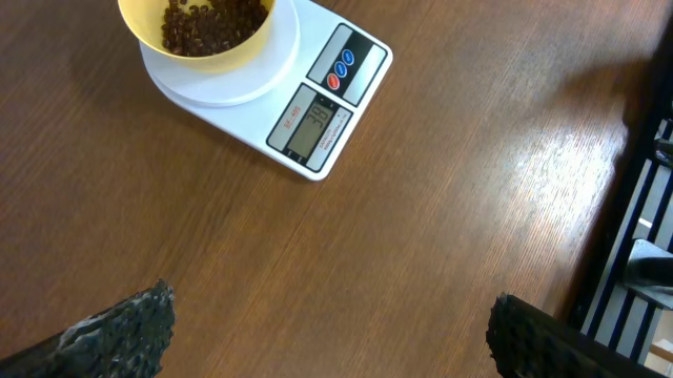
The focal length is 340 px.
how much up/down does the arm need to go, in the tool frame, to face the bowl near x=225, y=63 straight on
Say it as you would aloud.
Up forty-four millimetres
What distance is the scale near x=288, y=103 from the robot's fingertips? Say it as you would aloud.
Two hundred forty-seven millimetres
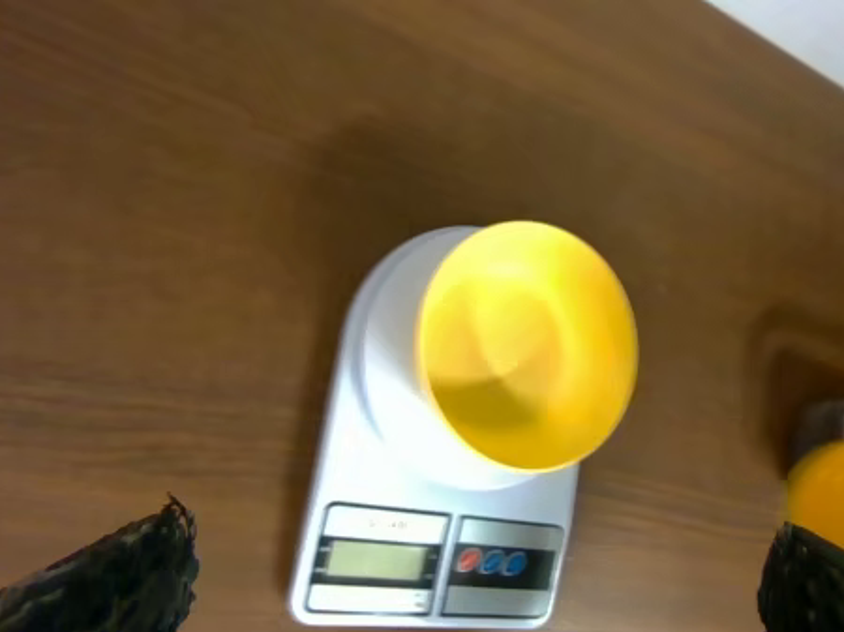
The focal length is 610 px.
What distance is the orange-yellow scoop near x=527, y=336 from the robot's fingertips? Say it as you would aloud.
Two hundred forty-seven millimetres
